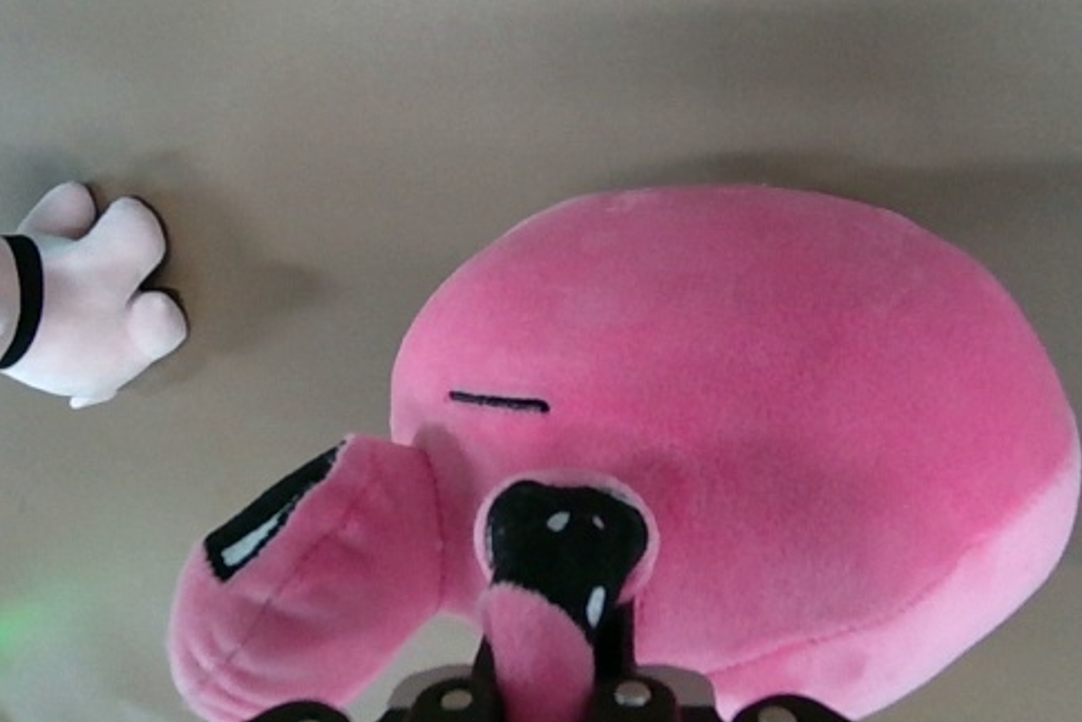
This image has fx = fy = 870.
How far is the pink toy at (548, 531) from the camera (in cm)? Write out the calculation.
Actual size ≈ 20.7 cm
Opposite edges: (181, 692), (1025, 323)
Size in pixels = √((1025 - 181)² + (692 - 323)²) = 921 px
Depth = focal length · actual size / size in pixels = 870 · 20.7 / 921 = 19.6 cm
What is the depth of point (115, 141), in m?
0.493
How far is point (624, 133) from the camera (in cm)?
35.9
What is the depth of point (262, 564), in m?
0.165
